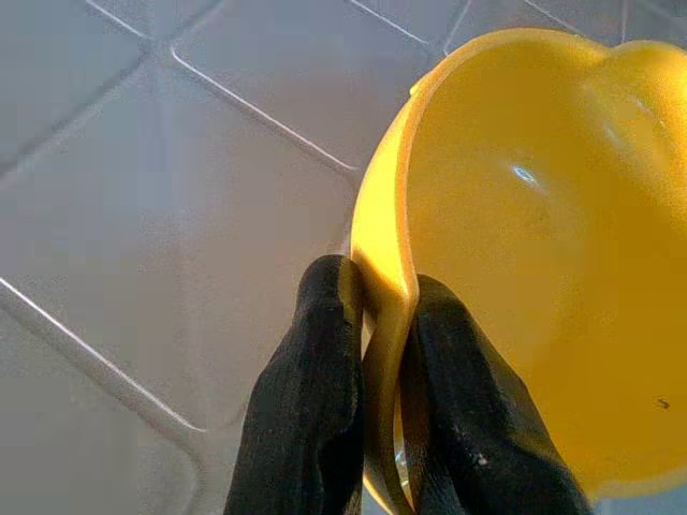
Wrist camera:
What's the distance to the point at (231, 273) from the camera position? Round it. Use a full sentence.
From the viewpoint of this photo, the point at (231, 273) is 0.13 m away.
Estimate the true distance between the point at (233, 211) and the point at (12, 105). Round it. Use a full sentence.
The point at (233, 211) and the point at (12, 105) are 0.08 m apart.
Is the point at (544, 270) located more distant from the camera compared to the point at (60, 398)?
yes
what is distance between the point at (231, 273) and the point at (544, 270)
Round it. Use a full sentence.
The direct distance between the point at (231, 273) and the point at (544, 270) works out to 0.10 m.
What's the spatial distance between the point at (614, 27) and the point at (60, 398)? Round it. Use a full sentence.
The distance of the point at (614, 27) from the point at (60, 398) is about 0.35 m.
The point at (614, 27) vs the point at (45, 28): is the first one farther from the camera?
yes
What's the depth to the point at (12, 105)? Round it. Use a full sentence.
Measured from the camera, the point at (12, 105) is 0.15 m away.
